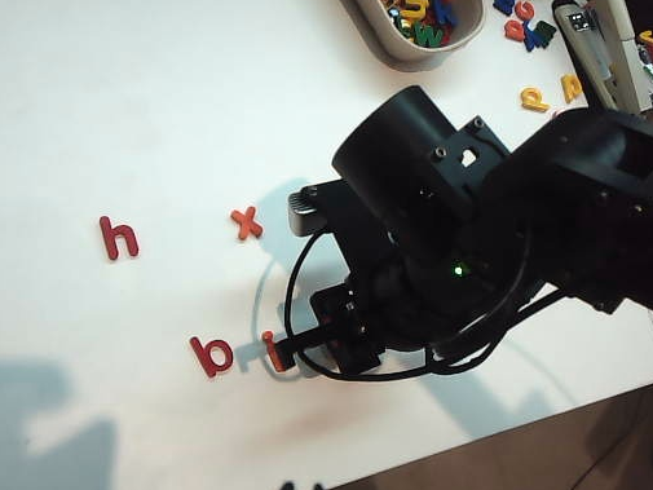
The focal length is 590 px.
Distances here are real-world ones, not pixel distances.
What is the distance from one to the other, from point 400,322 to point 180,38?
31.7 centimetres

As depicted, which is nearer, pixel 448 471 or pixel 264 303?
pixel 264 303

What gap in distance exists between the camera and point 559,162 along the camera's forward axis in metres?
0.209

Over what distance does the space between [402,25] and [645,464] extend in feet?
4.661

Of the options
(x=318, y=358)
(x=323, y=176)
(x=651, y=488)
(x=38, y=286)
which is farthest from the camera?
(x=651, y=488)

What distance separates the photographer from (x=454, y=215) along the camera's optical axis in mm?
264

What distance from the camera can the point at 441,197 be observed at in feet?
0.863

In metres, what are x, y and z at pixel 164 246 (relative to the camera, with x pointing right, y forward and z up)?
(-0.119, 0.443, -0.001)

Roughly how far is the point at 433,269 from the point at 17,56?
35.5 cm

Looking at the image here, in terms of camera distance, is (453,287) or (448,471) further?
(448,471)

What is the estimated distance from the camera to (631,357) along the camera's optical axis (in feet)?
1.862

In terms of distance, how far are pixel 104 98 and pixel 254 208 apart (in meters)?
0.138

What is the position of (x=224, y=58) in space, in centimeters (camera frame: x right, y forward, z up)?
(-8.6, 51.2, 15.7)

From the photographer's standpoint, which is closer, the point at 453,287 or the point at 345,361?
the point at 453,287

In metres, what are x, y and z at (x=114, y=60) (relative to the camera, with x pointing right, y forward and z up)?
(-0.165, 0.477, 0.144)

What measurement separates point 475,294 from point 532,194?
0.073 m

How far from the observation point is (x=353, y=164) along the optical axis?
28.3 centimetres

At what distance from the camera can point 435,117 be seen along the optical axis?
0.904ft

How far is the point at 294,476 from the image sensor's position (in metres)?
0.422

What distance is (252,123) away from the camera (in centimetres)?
50.2

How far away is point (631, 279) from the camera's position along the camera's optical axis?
0.207m

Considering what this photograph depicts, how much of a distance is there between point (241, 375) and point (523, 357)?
0.847 feet

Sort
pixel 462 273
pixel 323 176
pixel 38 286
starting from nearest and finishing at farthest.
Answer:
pixel 462 273, pixel 38 286, pixel 323 176
